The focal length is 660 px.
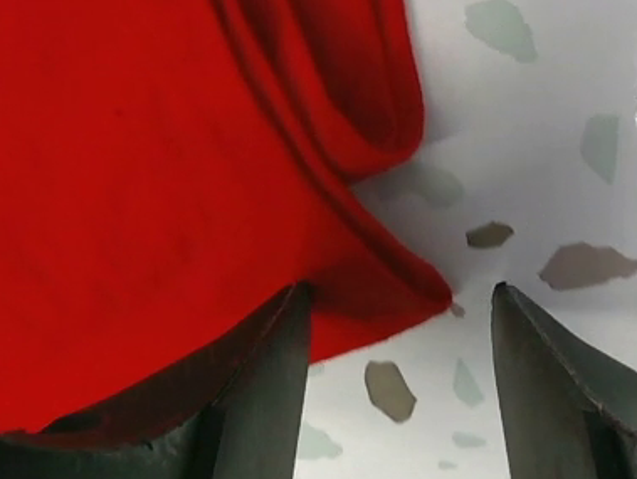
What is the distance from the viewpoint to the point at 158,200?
0.513 feet

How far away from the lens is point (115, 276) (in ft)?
0.558

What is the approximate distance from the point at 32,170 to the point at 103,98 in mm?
28

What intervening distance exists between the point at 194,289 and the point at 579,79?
10.1 cm

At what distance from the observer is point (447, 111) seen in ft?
0.434

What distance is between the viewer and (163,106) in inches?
5.70

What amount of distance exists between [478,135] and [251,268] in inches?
2.42

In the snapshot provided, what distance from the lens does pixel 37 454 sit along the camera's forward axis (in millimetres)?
45

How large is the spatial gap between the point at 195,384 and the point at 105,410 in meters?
0.013

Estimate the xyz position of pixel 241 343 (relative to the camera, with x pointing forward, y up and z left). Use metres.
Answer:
(0.108, -0.017, 0.012)

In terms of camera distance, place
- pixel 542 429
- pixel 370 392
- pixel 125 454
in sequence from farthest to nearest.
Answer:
pixel 370 392 → pixel 542 429 → pixel 125 454

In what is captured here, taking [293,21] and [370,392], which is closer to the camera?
[293,21]

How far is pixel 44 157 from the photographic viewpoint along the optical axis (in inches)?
6.30

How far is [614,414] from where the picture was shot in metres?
0.075

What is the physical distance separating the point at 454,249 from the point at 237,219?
49 mm

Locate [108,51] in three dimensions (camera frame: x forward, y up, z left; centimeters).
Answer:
(14.2, 3.9, 4.3)

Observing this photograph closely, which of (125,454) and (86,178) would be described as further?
(86,178)

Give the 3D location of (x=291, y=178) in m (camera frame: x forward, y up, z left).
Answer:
(0.143, 0.013, 0.005)

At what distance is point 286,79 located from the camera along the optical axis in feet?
0.438

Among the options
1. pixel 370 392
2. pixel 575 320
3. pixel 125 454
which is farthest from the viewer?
pixel 370 392

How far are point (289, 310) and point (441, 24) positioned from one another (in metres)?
0.062

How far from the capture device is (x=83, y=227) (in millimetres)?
165

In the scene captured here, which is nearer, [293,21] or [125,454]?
[125,454]
